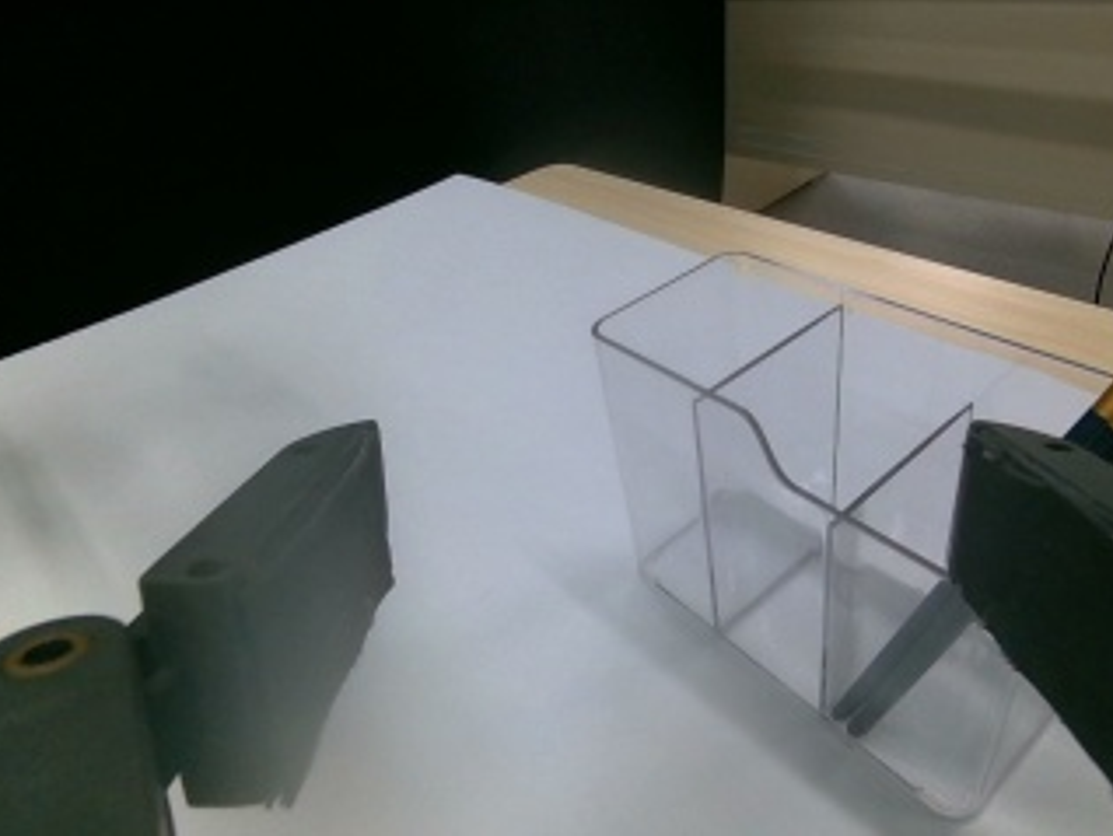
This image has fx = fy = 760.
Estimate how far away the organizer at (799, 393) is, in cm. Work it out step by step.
Real size ≈ 11.1 cm
Edge pixels: (770, 674), (895, 306)
Size in the image = √((895 − 770)² + (674 − 306)²) = 389 px
Distance = focal length × real size ÷ size in the image = 760 × 11.1 ÷ 389 = 21.7 cm
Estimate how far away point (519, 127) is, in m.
1.14
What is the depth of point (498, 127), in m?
1.11
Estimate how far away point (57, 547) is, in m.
0.33
